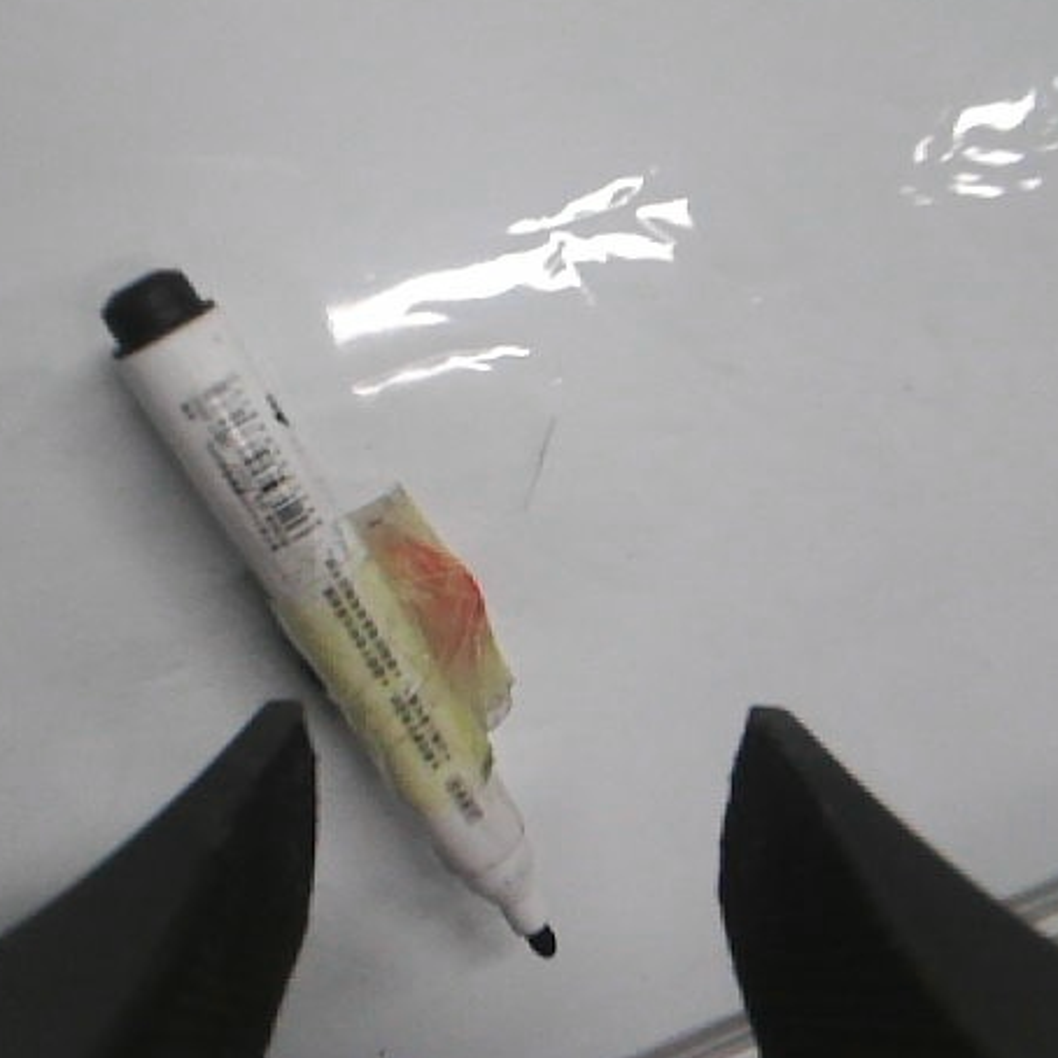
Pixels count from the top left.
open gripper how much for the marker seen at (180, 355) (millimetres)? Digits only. 17
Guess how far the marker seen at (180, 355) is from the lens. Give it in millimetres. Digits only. 160
